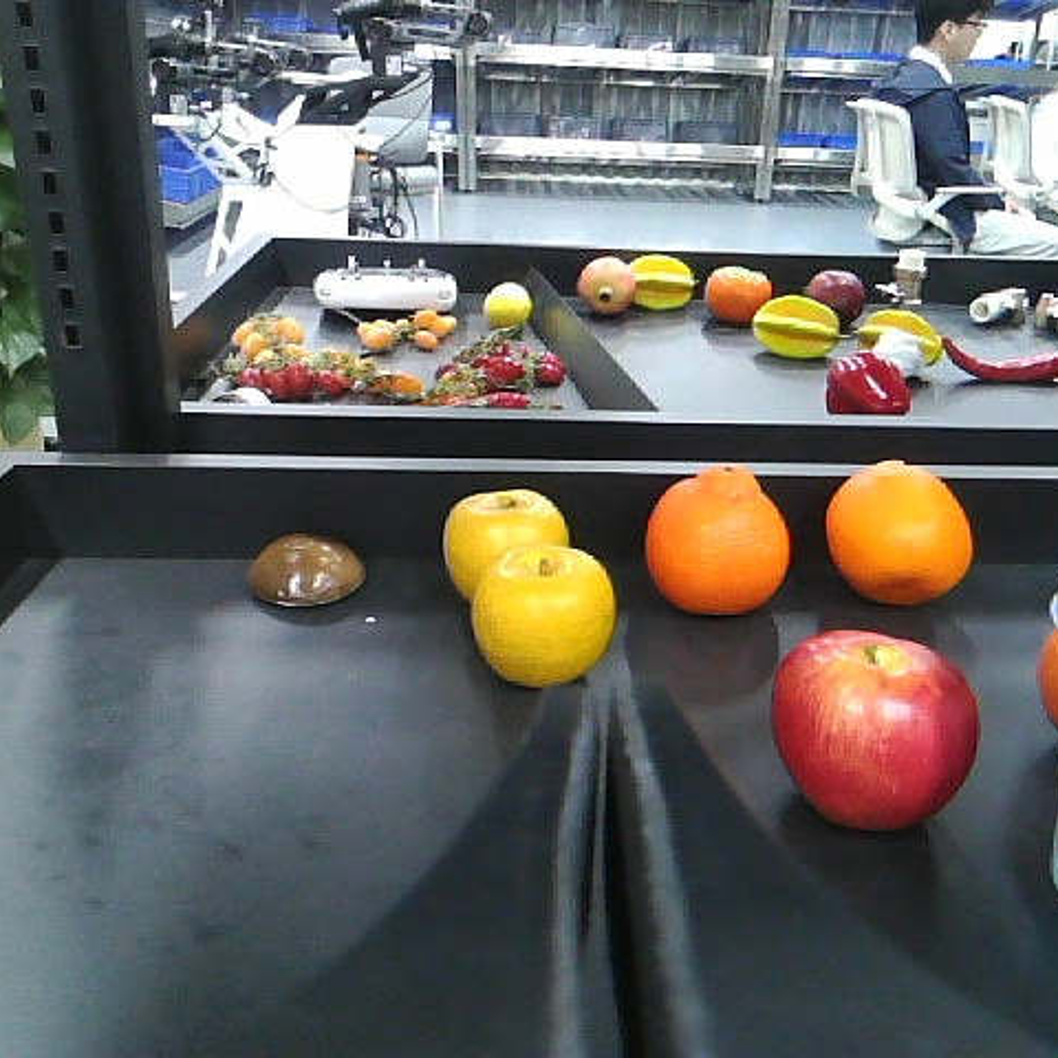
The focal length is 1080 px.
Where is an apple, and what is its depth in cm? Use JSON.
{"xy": [873, 710], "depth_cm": 49.9}
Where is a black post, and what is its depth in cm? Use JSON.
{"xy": [73, 56], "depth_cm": 68.3}
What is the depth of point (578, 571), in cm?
62.6
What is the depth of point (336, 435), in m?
0.857
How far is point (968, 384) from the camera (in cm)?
124.2
